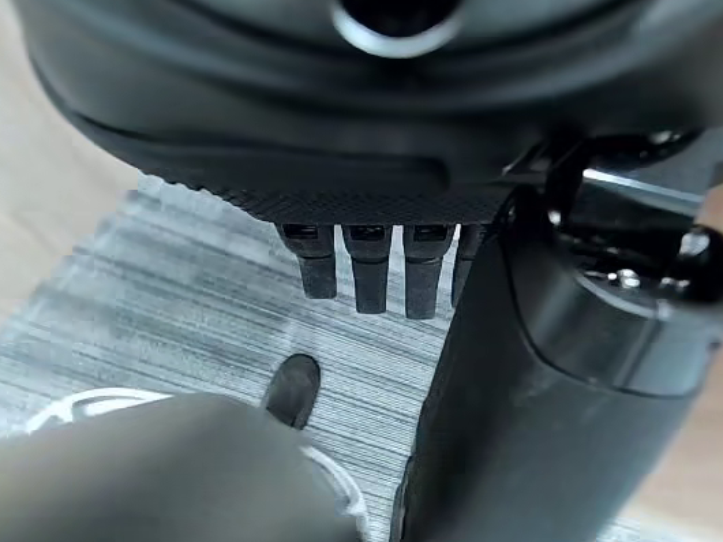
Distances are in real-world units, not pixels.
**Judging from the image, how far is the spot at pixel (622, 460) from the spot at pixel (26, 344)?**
67 cm

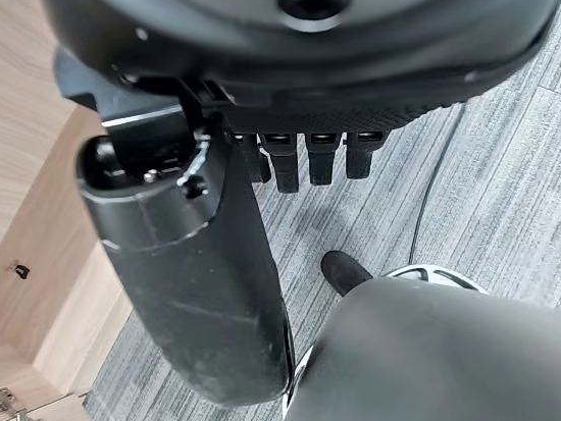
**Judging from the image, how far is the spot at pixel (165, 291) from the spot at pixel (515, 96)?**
66 cm

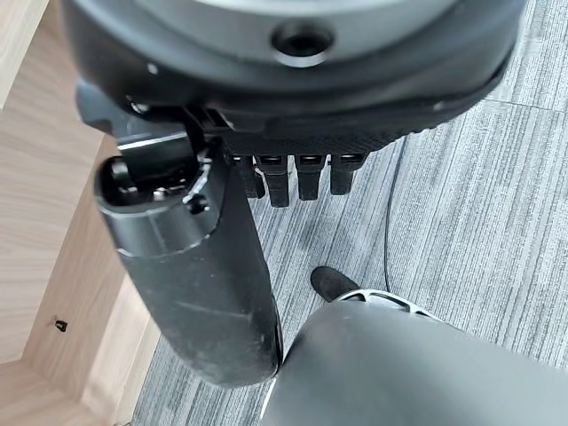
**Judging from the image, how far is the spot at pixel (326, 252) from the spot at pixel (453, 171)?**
29 cm

